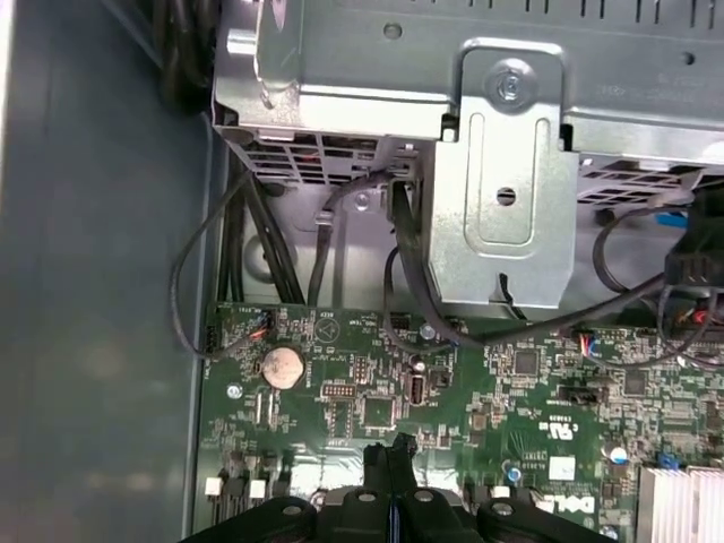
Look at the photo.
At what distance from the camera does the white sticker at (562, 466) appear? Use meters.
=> I'd estimate 0.230m.
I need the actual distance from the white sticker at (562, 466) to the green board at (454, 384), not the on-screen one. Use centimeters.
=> Around 7.2cm.
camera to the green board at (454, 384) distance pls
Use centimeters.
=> Its depth is about 22.9cm.
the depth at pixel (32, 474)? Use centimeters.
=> The depth is 10.6cm.
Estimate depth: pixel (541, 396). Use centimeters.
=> 23.0cm or so.
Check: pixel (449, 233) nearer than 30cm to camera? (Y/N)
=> Y
